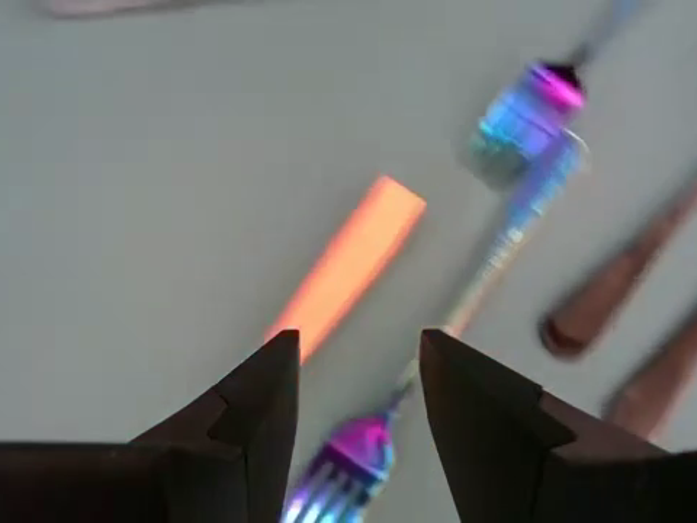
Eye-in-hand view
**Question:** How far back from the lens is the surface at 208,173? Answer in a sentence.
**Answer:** The z-distance from the camera to the surface at 208,173 is 0.191 meters.

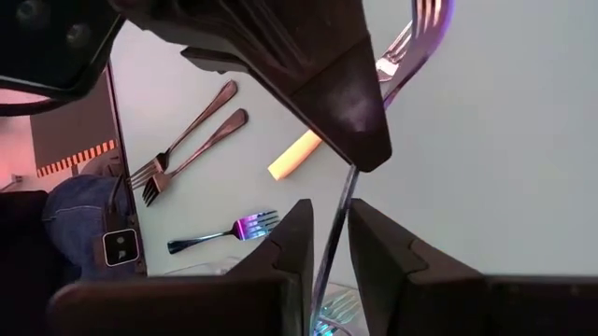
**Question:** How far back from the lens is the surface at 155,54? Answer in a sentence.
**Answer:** The z-distance from the camera to the surface at 155,54 is 0.407 meters.

